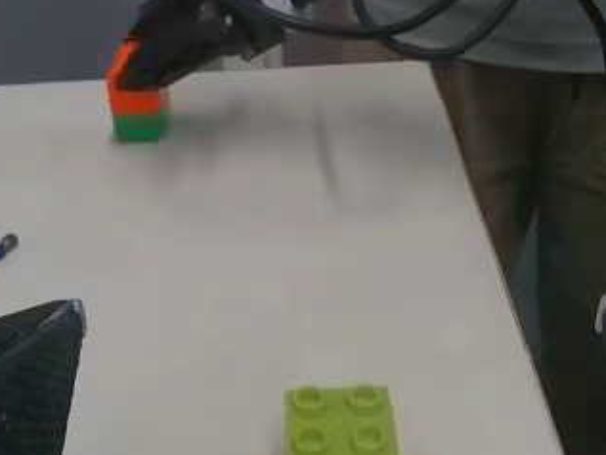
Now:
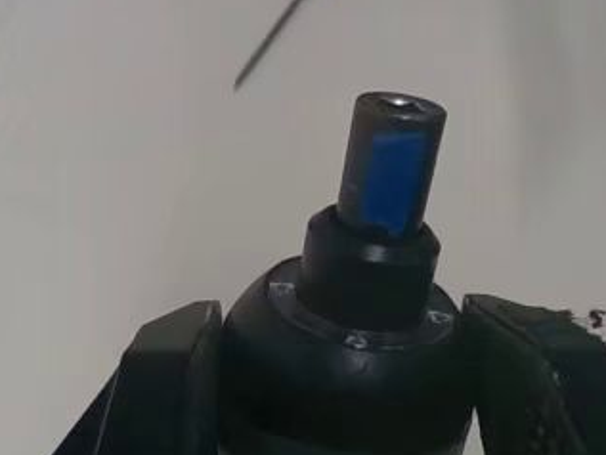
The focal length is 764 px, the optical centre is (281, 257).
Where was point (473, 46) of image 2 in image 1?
[132, 310]
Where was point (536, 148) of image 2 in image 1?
[165, 407]
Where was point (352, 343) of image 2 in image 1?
moved
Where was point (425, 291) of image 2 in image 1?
on the gripper
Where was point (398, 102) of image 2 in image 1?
moved
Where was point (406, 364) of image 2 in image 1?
moved
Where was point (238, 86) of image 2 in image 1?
out of view
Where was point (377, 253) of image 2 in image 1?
moved
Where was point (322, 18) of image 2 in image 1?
out of view
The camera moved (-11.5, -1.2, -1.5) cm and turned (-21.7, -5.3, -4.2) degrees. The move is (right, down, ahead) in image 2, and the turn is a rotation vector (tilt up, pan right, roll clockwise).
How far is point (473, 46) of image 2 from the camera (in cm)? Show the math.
Match in image 1: (132, 310)
Lens distortion: small
With the camera's turn undone = (132, 310) rotated by (21.7, 5.3, 4.2) degrees = (207, 5)
Disparity in x = 207 - 473 = -266 px
Pixels from centre = 207 - 281 = -74 px
Depth = (focal length · move right - pixels from centre · move ahead) / disparity = (764 · (-11.5) - (-74) · (-1.5)) / (-266) = (-8786 - 111) / (-266) = -8897 / (-266) = 33.4 cm
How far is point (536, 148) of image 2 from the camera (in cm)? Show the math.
Match in image 1: (165, 407)
Lens distortion: small
With the camera's turn undone = (165, 407) rotated by (21.7, 5.3, 4.2) degrees = (237, 108)
Disparity in x = 237 - 536 = -299 px
Pixels from centre = 237 - 281 = -44 px
Depth = (focal length · move right - pixels from centre · move ahead) / disparity = (764 · (-11.5) - (-44) · (-1.5)) / (-299) = (-8786 - 66) / (-299) = -8852 / (-299) = 29.6 cm
